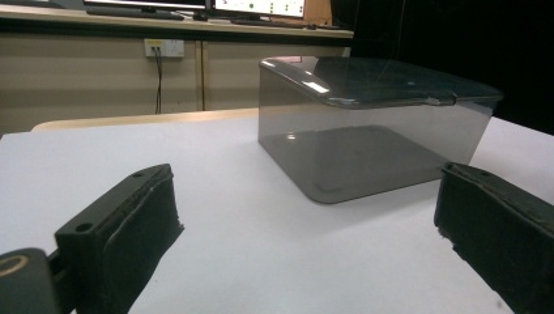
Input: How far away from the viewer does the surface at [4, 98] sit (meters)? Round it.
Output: 1.14 m
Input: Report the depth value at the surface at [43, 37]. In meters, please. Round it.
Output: 1.10 m
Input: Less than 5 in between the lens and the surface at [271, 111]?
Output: no
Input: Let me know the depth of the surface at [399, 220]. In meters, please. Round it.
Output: 0.25 m
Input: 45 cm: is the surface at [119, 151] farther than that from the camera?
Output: no
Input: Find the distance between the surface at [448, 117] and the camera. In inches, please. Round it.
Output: 11 in
